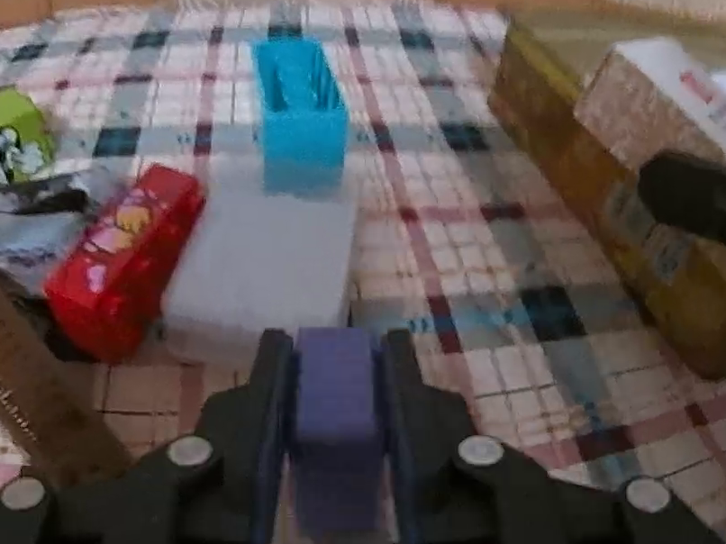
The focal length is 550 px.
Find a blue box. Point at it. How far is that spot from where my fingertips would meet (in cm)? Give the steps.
Where the fingertips would meet: pixel (334, 351), depth ≈ 13.1 cm
Blue box: pixel (303, 124), depth ≈ 19.7 cm
Forward = object depth − fingertip depth = 19.7 − 13.1 = 6.6 cm
Right of the fingertips ≈ -1.2 cm
Down from the fingertips ≈ -6.5 cm
Distance = √(forward² + right² + down²) = √(6.6² + (-1.2)² + (-6.5)²) = 9.3 cm
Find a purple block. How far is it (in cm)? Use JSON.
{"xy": [336, 421], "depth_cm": 9.9}
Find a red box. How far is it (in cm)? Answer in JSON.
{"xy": [127, 250], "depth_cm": 15.4}
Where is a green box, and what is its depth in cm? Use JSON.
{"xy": [1, 138], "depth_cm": 19.9}
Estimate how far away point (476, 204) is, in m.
0.228
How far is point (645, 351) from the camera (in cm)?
17.4
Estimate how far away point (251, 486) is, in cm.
7.2
